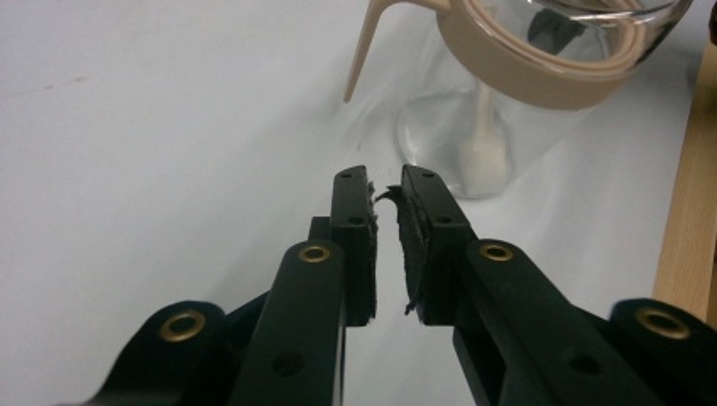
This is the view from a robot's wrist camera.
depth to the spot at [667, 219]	0.221 meters.
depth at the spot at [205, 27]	0.229 meters.
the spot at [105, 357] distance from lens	0.141 meters.
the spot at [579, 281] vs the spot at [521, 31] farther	The spot at [579, 281].
